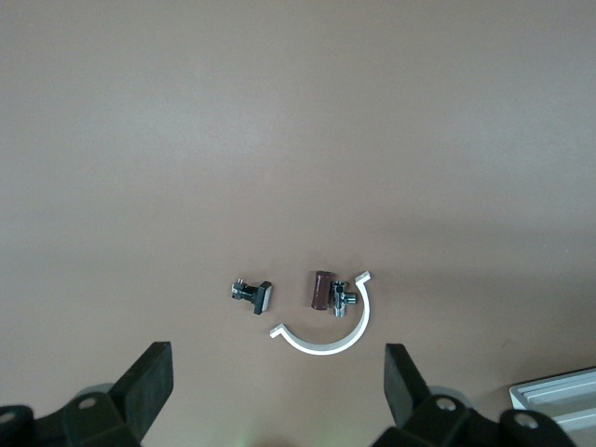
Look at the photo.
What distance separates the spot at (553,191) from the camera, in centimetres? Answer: approximately 57 cm
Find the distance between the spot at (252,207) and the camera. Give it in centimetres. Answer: approximately 61 cm
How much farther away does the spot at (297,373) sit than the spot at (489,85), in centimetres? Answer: approximately 9 cm
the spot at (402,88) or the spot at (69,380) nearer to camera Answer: the spot at (402,88)
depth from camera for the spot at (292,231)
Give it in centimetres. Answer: approximately 61 cm
